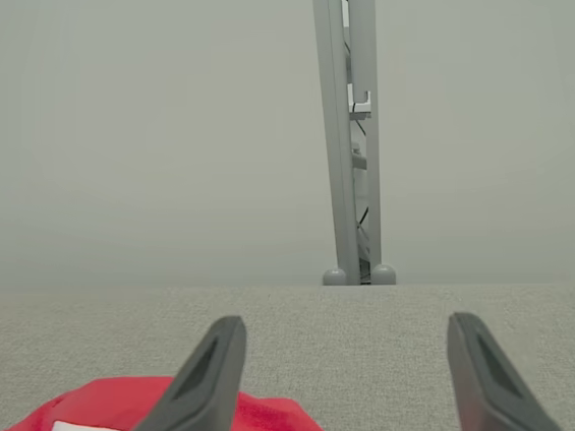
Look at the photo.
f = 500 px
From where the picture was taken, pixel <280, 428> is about 22.0 centimeters away.
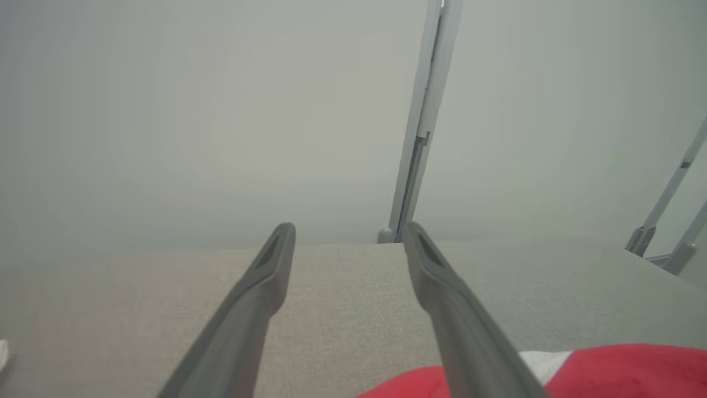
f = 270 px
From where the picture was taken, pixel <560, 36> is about 60.8 centimeters away.
